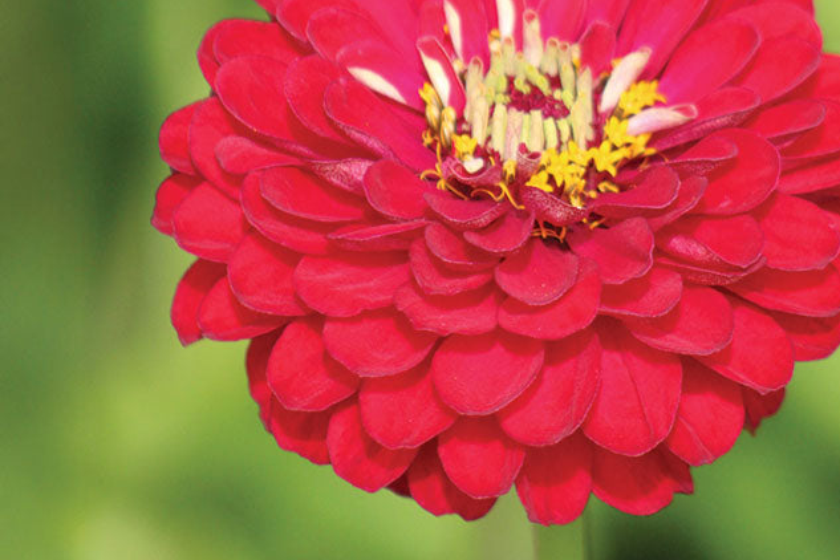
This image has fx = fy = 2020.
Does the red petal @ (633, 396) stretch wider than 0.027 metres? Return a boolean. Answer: False
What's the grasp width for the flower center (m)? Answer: Around 0.032 metres.
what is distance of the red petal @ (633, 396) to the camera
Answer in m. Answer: Around 0.245 metres.
